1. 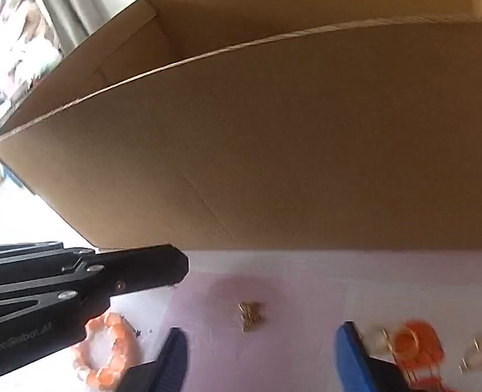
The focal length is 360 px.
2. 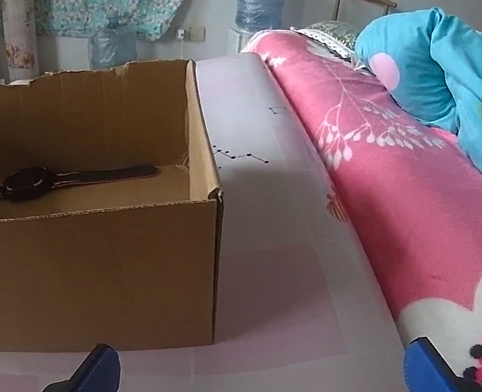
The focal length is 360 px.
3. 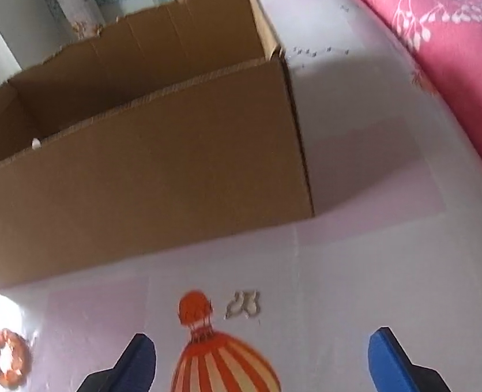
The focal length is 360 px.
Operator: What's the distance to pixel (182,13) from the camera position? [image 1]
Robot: 30.7 cm
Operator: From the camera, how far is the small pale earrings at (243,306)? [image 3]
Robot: 19.2 cm
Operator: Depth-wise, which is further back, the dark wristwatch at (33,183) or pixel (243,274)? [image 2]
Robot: the dark wristwatch at (33,183)
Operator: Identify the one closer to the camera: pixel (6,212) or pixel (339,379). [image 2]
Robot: pixel (339,379)
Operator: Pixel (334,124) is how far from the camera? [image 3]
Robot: 27.0 cm
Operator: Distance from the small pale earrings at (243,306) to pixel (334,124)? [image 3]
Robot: 16.0 cm
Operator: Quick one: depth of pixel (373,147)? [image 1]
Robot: 11.4 cm
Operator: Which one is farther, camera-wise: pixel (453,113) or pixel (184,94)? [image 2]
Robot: pixel (453,113)
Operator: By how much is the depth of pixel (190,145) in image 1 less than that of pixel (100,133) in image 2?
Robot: 19.4 cm
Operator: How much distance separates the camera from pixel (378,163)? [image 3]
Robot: 23.1 cm
